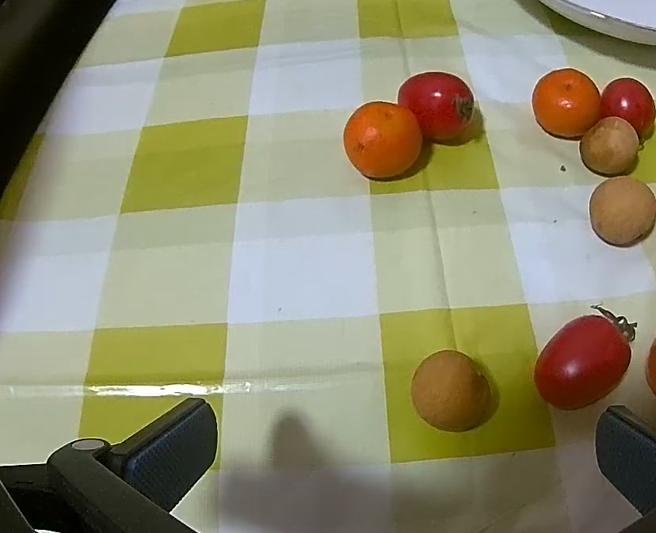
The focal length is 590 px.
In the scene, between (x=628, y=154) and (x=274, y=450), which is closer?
(x=274, y=450)

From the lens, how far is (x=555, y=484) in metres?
0.169

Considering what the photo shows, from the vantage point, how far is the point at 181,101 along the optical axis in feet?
0.941

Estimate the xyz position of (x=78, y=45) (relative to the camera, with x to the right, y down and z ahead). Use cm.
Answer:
(-16.1, -13.7, 33.3)

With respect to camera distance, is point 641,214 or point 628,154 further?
point 628,154

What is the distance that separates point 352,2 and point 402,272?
190 millimetres

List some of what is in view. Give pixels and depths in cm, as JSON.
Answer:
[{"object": "oval red tomato", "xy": [581, 361], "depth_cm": 17.1}, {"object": "brown longan", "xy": [450, 390], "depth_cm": 17.0}, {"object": "green-checked tablecloth", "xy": [302, 230], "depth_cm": 23.5}, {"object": "orange", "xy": [383, 139], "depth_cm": 23.0}]

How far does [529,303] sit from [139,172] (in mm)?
179

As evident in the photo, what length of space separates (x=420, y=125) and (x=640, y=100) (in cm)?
10.3

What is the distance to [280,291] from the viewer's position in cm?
21.9

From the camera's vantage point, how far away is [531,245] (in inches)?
8.70

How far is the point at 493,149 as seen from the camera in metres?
0.251

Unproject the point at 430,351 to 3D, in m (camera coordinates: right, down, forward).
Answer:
(0.035, 0.029, 0.201)

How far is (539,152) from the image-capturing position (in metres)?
0.248

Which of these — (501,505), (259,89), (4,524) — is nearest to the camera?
(4,524)

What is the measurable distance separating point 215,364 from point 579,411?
126 mm

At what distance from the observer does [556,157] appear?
245 mm

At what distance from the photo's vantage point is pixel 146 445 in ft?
0.354
